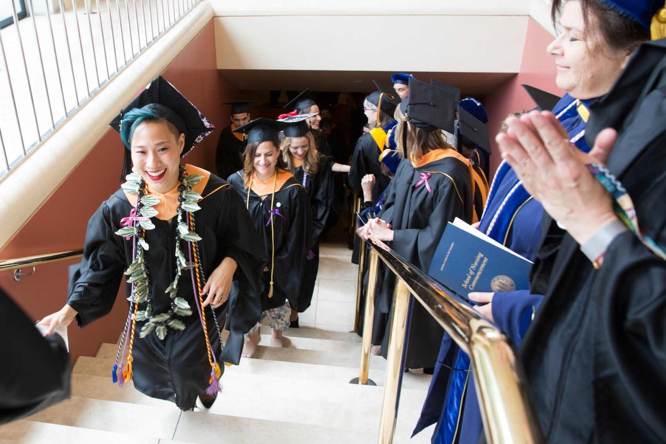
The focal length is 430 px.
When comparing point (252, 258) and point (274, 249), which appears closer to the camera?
point (252, 258)

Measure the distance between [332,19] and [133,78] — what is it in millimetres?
2950

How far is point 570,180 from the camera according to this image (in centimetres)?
72

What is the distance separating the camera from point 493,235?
1616mm

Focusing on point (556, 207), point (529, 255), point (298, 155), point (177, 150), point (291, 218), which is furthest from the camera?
point (298, 155)

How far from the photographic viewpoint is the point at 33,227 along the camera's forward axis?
2.47 meters

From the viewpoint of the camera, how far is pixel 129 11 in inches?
167

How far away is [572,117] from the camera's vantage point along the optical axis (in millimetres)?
1479

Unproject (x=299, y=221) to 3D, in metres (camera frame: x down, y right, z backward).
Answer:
(0.00, -0.29, -3.63)

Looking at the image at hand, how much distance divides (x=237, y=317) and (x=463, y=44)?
4.67m

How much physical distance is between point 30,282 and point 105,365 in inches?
31.4

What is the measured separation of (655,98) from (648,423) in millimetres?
547

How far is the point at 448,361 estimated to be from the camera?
70.6 inches

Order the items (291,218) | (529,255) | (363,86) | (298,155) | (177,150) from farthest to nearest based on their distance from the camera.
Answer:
1. (363,86)
2. (298,155)
3. (291,218)
4. (177,150)
5. (529,255)

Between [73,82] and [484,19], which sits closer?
[73,82]

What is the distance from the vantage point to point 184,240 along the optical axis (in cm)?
209

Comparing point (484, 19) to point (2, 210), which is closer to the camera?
point (2, 210)

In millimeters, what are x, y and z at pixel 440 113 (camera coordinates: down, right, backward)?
(-665, 655, -2631)

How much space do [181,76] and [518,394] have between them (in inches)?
193

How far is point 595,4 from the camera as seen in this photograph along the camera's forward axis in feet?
3.31

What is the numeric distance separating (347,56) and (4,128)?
412 cm

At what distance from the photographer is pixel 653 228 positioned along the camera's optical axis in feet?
2.32

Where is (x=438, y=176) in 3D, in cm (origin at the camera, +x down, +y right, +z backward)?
(-28, 64, -262)
